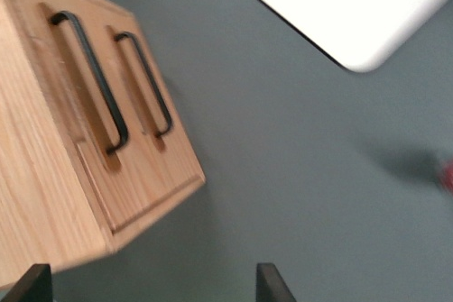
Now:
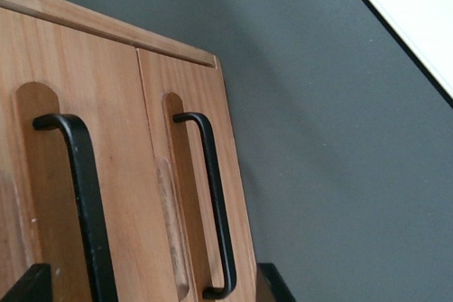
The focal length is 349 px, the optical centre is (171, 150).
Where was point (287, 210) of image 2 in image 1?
[198, 98]
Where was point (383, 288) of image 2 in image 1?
[263, 124]
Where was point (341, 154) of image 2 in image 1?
[219, 52]
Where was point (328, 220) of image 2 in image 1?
[223, 95]
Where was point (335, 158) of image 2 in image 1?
[216, 55]
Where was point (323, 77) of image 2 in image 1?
[197, 9]
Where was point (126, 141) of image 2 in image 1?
[92, 43]
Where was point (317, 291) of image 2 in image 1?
[229, 143]
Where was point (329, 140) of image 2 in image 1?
[211, 45]
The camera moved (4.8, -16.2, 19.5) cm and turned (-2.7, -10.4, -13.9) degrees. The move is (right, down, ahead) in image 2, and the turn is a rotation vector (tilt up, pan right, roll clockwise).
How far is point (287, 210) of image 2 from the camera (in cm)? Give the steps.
Same point in image 1: (198, 98)
Lens distortion: small
Corrected for the turn = (198, 98) rotated by (2.7, 10.4, 13.9) degrees = (278, 95)
Disparity in y = 95 - 210 = -115 px
Pixels from centre = 95 - 150 = -55 px
Depth = (focal length * move down - pixels from centre * move ahead) / disparity = (349 * (-16.2) - (-55) * 19.5) / (-115) = (-5653.8 - (-1072.5)) / (-115) = -4581.3 / (-115) = 39.8 cm
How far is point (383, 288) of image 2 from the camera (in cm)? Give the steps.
Same point in image 1: (263, 124)
Lens distortion: small
Corrected for the turn = (263, 124) rotated by (2.7, 10.4, 13.9) degrees = (341, 138)
Disparity in y = 138 - 288 = -150 px
Pixels from centre = 138 - 150 = -12 px
Depth = (focal length * move down - pixels from centre * move ahead) / disparity = (349 * (-16.2) - (-12) * 19.5) / (-150) = (-5653.8 - (-234)) / (-150) = -5419.8 / (-150) = 36.1 cm
